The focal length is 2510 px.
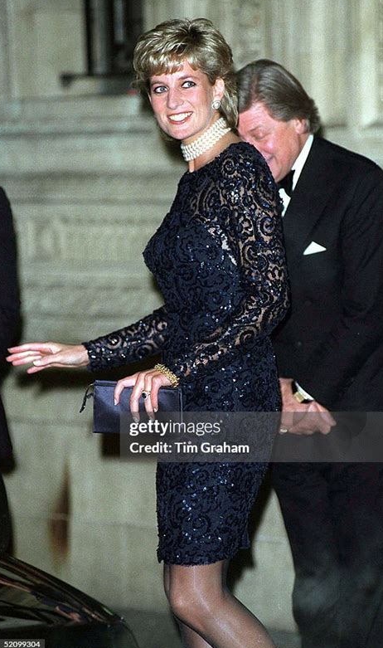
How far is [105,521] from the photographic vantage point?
9.84 metres

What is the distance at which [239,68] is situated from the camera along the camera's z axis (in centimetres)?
899

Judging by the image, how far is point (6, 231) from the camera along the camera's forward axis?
7.68 metres

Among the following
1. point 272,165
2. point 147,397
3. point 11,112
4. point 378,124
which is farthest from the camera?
point 11,112

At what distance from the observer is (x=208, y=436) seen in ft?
20.6

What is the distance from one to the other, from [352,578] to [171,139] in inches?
72.5

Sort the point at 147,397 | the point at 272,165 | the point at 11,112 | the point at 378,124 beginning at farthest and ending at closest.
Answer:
the point at 11,112, the point at 378,124, the point at 272,165, the point at 147,397

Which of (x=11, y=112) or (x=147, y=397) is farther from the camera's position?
(x=11, y=112)

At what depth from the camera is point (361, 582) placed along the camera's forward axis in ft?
25.7

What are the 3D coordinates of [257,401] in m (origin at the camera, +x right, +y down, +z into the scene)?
(0.17, 0.20, 6.35)

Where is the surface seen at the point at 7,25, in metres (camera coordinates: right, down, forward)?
(-0.74, -1.21, 10.16)

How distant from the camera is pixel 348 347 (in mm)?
7145

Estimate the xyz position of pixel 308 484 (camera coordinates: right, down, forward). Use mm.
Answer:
(359, 489, 7679)

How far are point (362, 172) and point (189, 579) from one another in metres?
1.55

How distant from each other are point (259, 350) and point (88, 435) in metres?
3.48

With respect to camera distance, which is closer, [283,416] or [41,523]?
[283,416]

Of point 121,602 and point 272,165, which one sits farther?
point 121,602

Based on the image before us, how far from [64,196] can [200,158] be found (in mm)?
3524

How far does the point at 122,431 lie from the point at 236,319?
20.0 inches

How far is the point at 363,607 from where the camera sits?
8101 millimetres

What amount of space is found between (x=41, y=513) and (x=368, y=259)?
336cm

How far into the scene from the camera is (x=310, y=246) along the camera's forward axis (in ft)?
23.6

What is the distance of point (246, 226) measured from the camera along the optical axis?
6.01 metres
